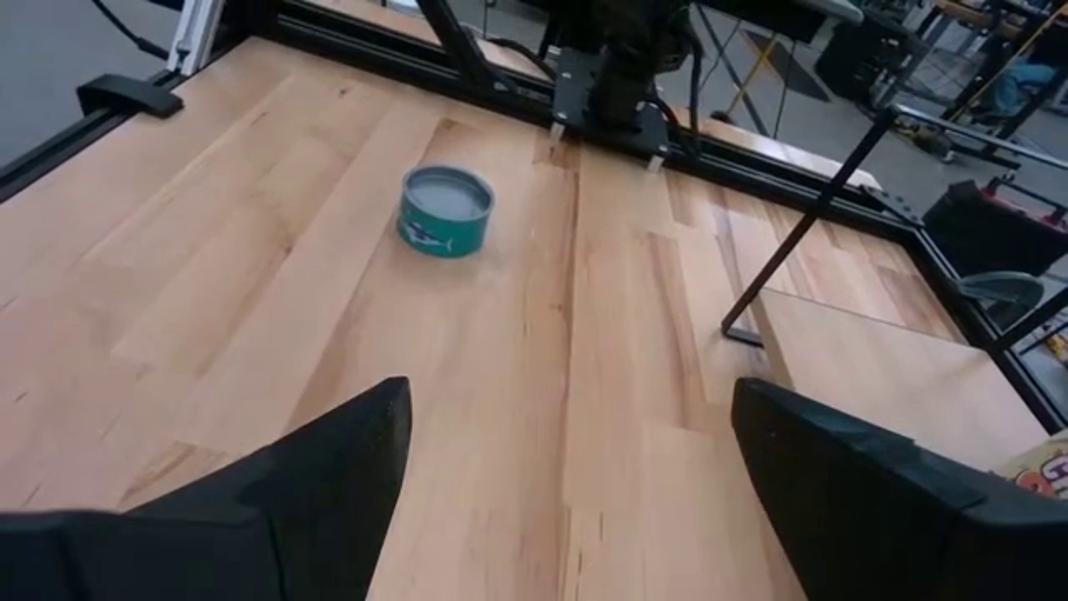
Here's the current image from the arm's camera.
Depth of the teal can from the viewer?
~37.7 cm

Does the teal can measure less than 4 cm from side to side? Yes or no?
no

